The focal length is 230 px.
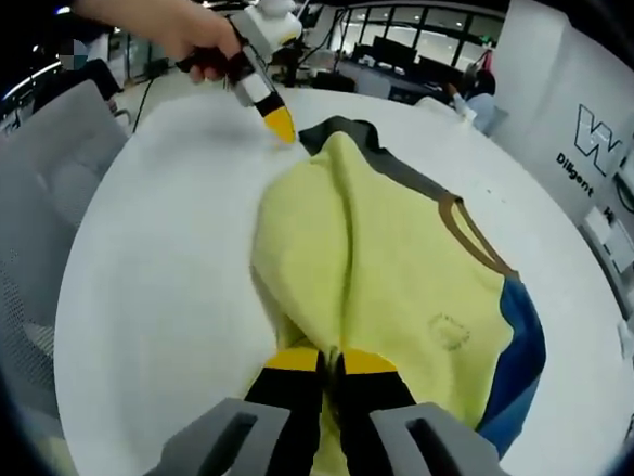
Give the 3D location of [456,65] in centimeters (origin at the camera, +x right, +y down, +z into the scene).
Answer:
(210.0, -267.0, 227.6)

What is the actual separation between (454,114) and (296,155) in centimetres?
185.6

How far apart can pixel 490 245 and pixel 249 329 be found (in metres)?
0.26

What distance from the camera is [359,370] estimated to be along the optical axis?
0.08 m

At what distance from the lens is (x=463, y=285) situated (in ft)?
0.53

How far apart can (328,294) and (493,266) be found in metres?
0.18

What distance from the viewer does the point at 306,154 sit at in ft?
0.90

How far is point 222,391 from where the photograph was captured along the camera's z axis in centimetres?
9.8

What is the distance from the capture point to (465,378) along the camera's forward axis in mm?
104

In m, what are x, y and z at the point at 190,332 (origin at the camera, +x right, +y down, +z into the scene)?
(-0.078, 0.057, 0.117)

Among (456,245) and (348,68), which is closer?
(456,245)

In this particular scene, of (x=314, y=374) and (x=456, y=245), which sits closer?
(x=314, y=374)

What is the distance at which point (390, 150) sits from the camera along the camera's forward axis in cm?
33.1

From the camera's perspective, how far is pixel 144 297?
12.3 centimetres

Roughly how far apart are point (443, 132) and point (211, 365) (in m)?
0.68

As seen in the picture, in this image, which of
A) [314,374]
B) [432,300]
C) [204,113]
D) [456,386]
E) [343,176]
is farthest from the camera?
[204,113]

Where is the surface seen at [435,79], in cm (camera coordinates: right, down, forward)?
(150.1, -206.8, 216.3)

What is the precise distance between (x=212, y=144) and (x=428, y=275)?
0.29 meters

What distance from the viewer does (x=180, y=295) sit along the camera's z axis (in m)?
0.13

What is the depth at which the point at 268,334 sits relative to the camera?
12.7 cm

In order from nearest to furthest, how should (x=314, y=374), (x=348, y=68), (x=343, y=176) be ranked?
(x=314, y=374) → (x=343, y=176) → (x=348, y=68)

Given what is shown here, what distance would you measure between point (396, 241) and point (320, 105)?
0.39 metres

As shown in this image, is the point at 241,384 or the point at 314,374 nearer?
the point at 314,374
